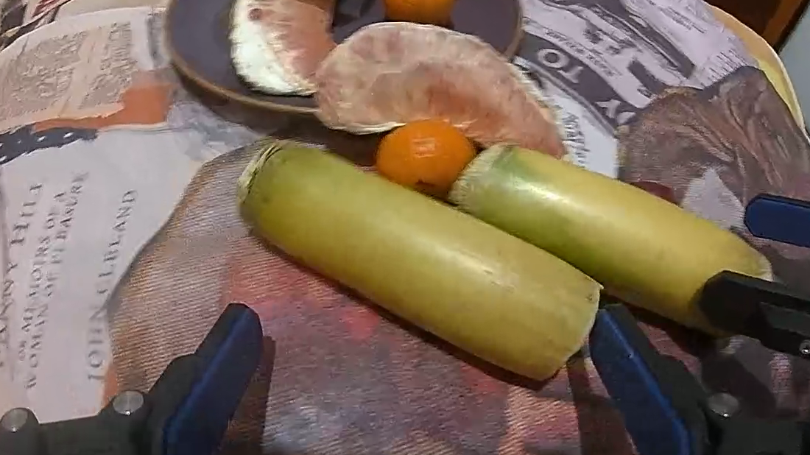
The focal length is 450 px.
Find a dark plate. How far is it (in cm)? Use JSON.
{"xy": [492, 15], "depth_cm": 23.3}
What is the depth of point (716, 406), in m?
0.065
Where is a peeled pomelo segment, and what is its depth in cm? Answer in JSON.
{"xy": [433, 88], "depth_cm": 16.4}
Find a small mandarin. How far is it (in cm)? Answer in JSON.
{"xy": [425, 154], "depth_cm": 14.4}
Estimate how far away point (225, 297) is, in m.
0.132
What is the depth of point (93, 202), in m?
0.143
